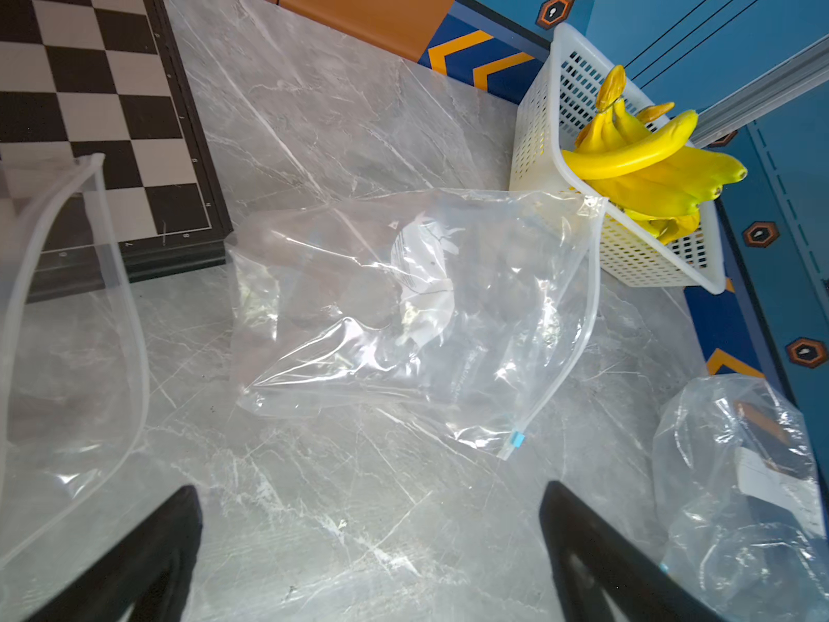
Teleop check: in the wrist view, should I jog up or down to line up with the chessboard at pixel (37, 83), and how far? Use cm.
Answer:
Estimate: 10.7 cm up.
What lateral correction lines the TCP up with the chessboard at pixel (37, 83)? Use cm.
Answer:
22.7 cm left, approximately.
What's the distance to the chessboard at pixel (37, 83) from the camera position? Use cm.
Answer:
23.5 cm, roughly.
